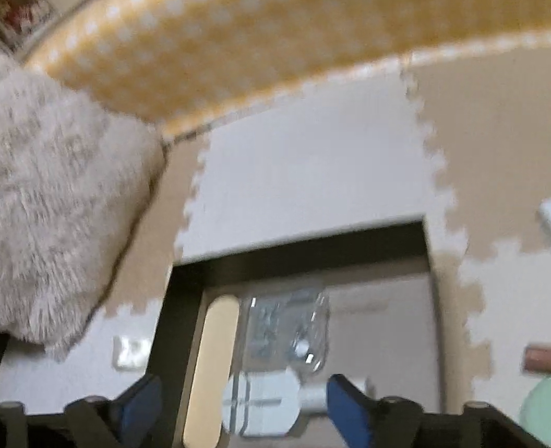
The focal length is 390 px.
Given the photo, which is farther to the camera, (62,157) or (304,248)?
(62,157)

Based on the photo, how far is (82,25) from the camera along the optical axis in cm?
42.9

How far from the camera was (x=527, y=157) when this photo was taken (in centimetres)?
29.9

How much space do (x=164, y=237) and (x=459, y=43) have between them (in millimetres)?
446

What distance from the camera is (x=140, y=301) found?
0.40 meters

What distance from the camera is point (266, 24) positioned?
1.372ft

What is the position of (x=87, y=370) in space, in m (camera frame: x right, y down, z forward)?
(-0.208, 0.157, 0.372)

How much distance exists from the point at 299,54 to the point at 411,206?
0.26 m

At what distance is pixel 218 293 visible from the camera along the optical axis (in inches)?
12.89

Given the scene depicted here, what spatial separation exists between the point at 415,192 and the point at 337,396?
0.26 meters

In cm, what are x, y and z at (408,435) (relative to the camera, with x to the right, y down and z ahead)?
(3.0, 4.4, 7.1)

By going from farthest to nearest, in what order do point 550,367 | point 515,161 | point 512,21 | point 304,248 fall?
1. point 512,21
2. point 515,161
3. point 304,248
4. point 550,367

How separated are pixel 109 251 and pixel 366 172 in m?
0.30

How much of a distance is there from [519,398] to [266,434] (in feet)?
0.57

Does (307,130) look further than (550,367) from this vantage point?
Yes

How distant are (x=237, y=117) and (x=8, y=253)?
1.165 feet

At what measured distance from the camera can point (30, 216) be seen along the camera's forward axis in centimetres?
37.2

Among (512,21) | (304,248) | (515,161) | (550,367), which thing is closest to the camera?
(550,367)

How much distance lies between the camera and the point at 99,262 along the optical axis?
0.42 meters

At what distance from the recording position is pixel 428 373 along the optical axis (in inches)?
9.08

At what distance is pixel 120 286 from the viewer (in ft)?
1.42

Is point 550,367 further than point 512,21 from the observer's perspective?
No

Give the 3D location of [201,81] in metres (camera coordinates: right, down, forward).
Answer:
(-0.097, -0.200, 0.506)
